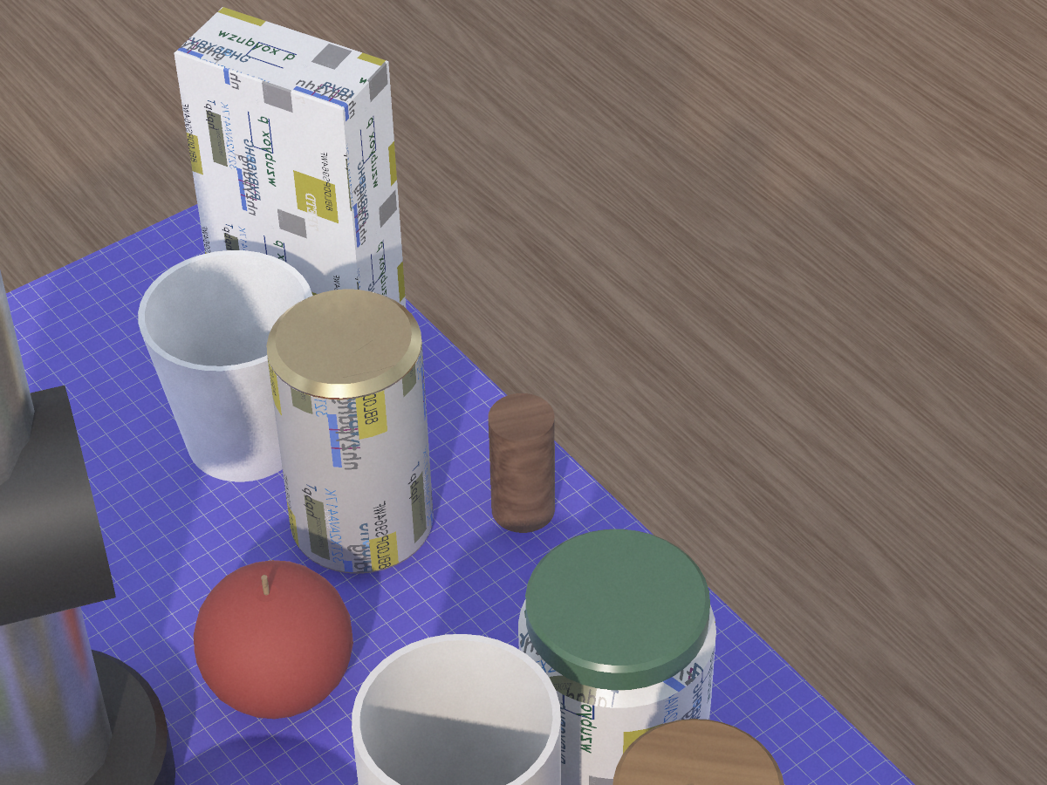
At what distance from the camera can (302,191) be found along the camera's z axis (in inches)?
40.55

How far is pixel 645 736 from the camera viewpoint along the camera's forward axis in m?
0.794

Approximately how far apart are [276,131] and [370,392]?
14.6cm

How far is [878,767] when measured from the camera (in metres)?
0.947

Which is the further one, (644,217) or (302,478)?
(644,217)

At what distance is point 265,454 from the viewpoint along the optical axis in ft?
3.453

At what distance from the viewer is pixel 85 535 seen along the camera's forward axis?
79.1 centimetres

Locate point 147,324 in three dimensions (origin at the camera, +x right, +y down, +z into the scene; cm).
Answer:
(-17.0, -3.1, 102.3)

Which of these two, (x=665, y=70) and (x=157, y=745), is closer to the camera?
(x=157, y=745)

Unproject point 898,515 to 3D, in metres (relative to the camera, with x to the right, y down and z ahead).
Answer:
(0.317, 0.104, 1.911)

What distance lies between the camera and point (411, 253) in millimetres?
2150

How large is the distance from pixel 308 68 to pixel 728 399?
1.057 m

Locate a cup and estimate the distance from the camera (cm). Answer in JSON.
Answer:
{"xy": [221, 331], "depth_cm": 107.3}

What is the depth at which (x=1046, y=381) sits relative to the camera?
6.623ft

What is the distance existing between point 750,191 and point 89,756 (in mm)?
1407

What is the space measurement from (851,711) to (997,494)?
26.9 centimetres

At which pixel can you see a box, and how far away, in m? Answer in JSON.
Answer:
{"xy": [293, 152], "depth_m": 1.015}

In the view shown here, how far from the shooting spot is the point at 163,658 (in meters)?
0.992

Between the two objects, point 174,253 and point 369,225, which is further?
point 174,253
